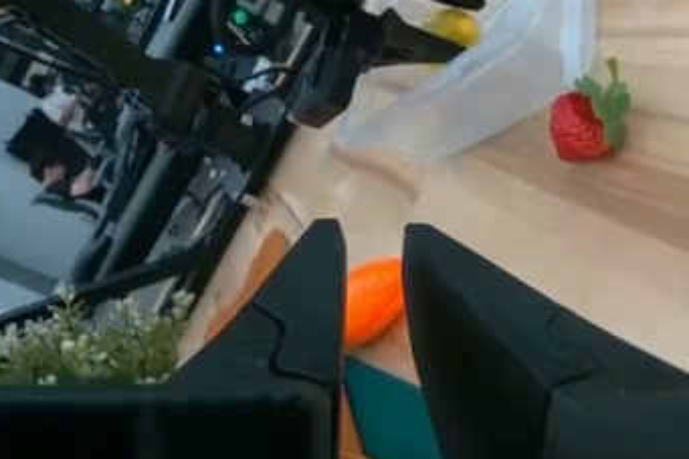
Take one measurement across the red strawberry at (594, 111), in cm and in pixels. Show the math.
Real size: about 3.5 cm
Edge pixels: (550, 126), (628, 100)
Size in pixels = sqrt((628 - 550)^2 + (126 - 100)^2) = 82 px
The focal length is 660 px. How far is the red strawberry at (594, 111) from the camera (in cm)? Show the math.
Depth = focal length * real size / size in pixels = 660 * 3.5 / 82 = 28.2 cm
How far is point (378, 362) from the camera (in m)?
0.383
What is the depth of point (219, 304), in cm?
69.7
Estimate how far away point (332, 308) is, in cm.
7.5
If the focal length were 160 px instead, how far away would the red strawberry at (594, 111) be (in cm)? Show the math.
Depth = focal length * real size / size in pixels = 160 * 3.5 / 82 = 6.8 cm
